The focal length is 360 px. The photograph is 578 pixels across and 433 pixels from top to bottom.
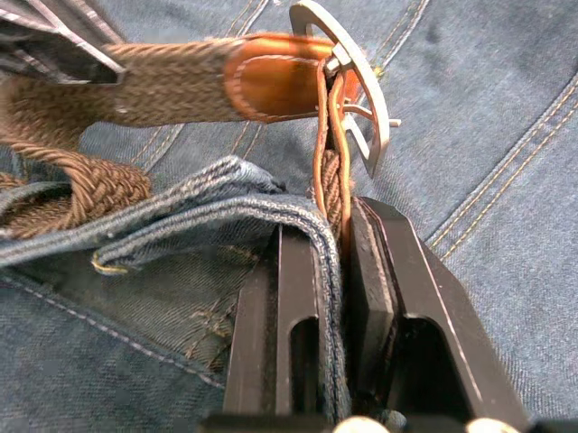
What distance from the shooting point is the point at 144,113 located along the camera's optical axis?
0.350 ft

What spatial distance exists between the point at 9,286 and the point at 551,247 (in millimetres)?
171

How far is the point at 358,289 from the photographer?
0.064m

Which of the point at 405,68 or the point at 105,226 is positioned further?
the point at 405,68

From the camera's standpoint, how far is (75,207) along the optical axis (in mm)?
94

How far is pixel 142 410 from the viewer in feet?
0.299

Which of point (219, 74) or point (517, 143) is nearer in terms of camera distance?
point (219, 74)

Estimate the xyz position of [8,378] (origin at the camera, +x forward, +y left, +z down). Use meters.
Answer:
(0.095, 0.077, 0.045)

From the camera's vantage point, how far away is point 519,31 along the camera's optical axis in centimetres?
15.2

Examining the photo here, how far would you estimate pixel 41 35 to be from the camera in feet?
0.292

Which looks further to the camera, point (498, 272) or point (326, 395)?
point (498, 272)

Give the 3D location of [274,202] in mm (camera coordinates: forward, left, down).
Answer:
(75, 4, -2)

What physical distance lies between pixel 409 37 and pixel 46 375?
186mm

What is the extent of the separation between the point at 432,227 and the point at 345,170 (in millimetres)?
53

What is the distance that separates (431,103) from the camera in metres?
0.144

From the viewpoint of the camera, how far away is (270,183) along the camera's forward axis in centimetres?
9.1

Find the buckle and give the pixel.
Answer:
(349, 77)

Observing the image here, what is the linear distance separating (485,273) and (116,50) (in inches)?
5.05
